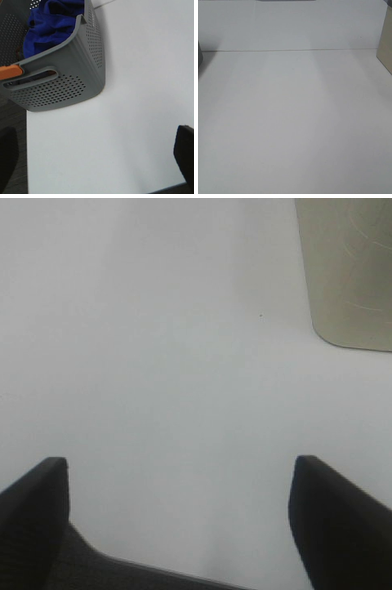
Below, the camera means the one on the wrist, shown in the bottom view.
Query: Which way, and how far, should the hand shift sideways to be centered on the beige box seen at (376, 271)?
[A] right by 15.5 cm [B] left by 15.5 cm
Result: A
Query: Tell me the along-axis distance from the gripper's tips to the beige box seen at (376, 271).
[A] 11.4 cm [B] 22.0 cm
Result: B
